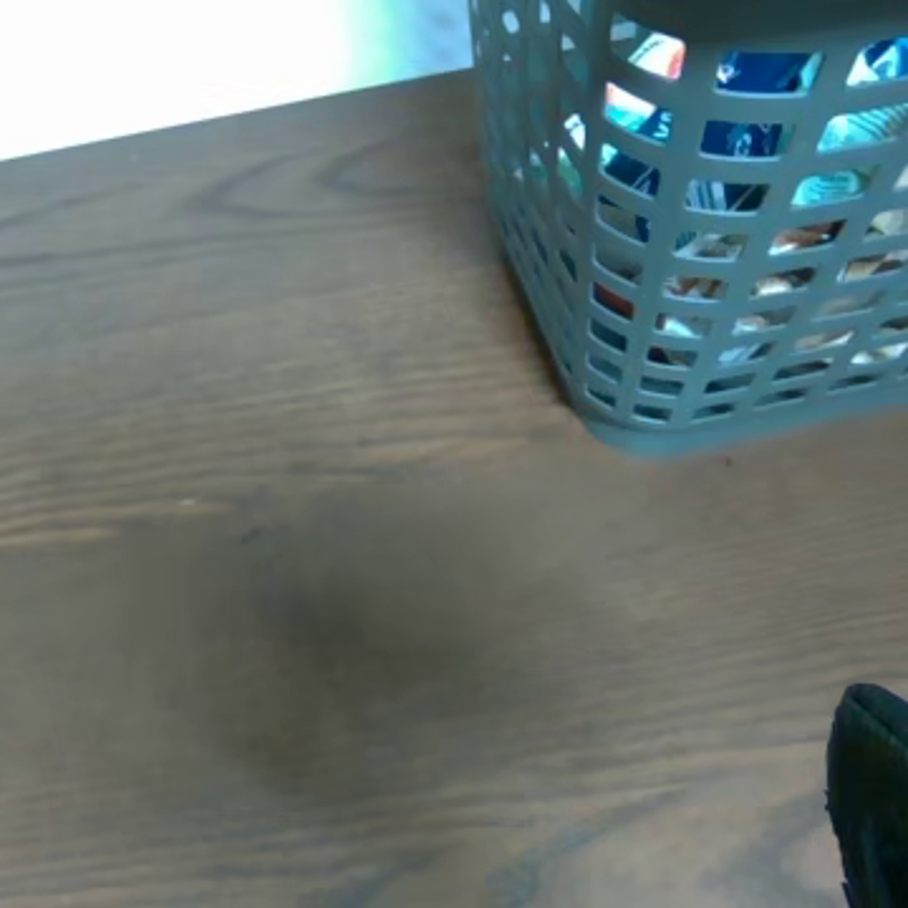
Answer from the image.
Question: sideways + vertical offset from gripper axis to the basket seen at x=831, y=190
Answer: right 15.3 centimeters and up 3.2 centimeters

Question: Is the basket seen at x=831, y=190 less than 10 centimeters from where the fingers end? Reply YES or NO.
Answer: NO

